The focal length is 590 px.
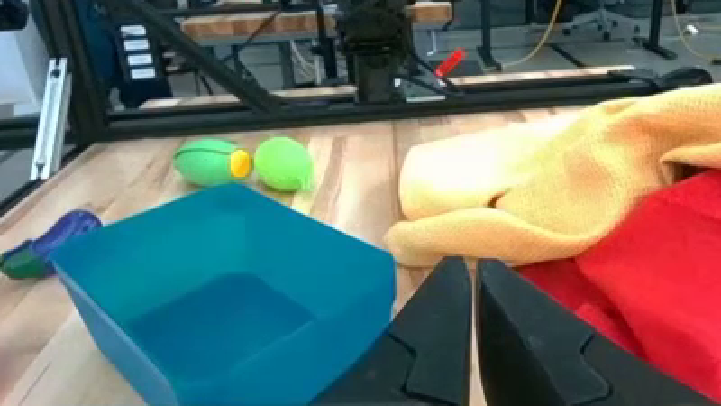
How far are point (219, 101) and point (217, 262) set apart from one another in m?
0.411

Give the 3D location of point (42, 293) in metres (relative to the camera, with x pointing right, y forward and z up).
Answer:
(-0.229, 0.456, -0.065)

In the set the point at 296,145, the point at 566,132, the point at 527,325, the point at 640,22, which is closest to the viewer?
the point at 527,325

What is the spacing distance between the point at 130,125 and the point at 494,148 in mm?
475

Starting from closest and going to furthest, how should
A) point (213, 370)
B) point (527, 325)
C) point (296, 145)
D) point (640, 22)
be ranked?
point (527, 325) → point (213, 370) → point (296, 145) → point (640, 22)

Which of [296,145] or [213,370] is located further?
[296,145]

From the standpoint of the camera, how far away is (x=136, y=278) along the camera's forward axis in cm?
40.7

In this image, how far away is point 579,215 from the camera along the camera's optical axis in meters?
0.344

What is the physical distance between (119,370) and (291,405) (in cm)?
12.9

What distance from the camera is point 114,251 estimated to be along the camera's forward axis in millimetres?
393

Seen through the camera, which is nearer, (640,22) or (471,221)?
(471,221)

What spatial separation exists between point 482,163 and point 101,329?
314 millimetres

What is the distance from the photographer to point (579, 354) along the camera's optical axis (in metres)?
0.067

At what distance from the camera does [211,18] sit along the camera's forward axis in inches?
72.29

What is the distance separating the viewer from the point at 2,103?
3849mm

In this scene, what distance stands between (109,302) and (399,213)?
230 mm

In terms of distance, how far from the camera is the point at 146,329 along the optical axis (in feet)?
1.303

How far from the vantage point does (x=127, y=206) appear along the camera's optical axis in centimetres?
58.1

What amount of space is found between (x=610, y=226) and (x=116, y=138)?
2.092 ft

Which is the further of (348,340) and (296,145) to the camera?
(296,145)

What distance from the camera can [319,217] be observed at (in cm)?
51.9

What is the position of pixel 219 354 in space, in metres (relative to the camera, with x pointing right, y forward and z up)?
(-0.083, 0.367, -0.090)

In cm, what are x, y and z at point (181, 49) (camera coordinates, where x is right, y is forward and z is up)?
(-21.4, 73.2, 18.6)
